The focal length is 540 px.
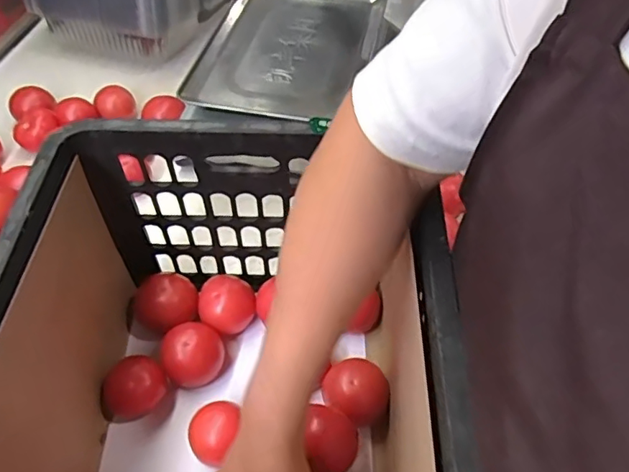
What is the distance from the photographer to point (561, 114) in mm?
225

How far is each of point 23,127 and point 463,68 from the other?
0.724 m

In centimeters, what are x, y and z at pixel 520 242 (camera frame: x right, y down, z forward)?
(9.3, 0.3, 25.0)

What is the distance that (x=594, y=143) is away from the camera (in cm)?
20.6

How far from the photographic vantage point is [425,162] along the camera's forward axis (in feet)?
1.156

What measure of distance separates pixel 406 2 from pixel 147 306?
2.760 feet

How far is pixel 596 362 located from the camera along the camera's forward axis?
205mm

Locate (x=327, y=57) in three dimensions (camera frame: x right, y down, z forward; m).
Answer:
(0.018, -0.255, 0.775)

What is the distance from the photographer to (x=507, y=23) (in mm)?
270

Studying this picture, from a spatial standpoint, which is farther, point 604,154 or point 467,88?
point 467,88

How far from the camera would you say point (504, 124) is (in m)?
0.268

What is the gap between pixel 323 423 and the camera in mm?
511

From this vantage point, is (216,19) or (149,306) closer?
(149,306)

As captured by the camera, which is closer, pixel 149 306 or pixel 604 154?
pixel 604 154

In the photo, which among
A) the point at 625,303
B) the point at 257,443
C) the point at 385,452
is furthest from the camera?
the point at 385,452

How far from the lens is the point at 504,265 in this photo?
0.889 ft

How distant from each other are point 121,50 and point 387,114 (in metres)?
0.778

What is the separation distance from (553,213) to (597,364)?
60 mm

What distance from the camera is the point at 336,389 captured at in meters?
0.545

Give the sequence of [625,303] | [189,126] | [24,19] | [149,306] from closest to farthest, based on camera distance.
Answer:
[625,303], [189,126], [149,306], [24,19]

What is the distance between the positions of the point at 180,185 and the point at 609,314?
1.408 feet

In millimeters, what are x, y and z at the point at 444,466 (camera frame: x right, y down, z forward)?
(77, 136, 325)

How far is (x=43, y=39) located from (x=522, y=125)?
0.959 m
